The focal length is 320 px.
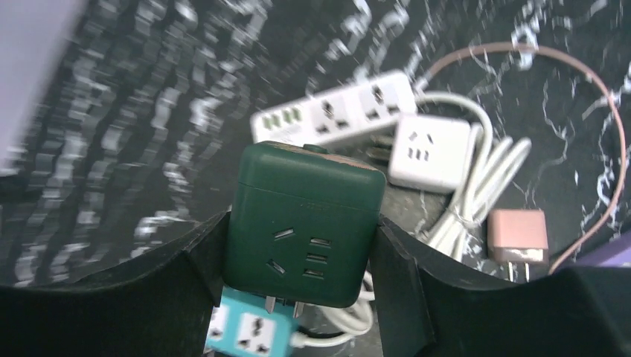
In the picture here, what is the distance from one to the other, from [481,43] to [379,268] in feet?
0.987

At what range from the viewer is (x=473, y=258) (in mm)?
295

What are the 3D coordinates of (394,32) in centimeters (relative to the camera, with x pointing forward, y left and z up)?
(34.3, -8.4, 16.0)

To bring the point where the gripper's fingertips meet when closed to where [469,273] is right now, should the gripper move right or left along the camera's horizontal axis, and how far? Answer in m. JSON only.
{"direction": "right", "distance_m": 0.045}

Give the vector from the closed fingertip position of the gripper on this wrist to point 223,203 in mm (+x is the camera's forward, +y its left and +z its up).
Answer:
(209, 95, -6)

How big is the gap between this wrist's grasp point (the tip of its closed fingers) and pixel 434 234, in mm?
173

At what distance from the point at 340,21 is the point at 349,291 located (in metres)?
0.323

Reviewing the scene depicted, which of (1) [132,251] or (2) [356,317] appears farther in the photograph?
(1) [132,251]

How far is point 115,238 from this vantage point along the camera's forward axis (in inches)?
15.05

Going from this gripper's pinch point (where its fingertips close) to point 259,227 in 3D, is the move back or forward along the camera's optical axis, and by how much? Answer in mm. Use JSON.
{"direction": "back", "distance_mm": 29}

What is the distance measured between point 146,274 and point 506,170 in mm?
283

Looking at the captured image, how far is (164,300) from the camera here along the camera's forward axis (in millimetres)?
81

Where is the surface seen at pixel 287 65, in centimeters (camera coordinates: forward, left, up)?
(36.5, 3.2, 13.2)

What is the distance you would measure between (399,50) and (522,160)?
0.531 feet

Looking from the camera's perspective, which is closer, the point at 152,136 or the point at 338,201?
the point at 338,201

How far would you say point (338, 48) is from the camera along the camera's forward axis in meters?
0.355

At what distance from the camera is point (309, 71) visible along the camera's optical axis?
35.8 centimetres

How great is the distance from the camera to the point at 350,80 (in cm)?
34.6

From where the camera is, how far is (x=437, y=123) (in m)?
0.265

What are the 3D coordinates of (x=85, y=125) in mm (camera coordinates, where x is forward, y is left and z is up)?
(417, 301, 74)

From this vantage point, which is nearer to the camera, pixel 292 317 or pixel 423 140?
pixel 423 140

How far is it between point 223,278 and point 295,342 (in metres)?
0.213

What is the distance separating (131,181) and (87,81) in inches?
6.34

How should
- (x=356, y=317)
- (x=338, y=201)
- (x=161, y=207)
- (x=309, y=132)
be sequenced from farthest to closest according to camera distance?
(x=161, y=207)
(x=309, y=132)
(x=356, y=317)
(x=338, y=201)

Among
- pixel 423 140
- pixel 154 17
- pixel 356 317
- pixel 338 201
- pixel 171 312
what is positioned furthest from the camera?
pixel 154 17

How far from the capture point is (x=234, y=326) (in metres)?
0.303

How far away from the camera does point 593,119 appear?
29.0 cm
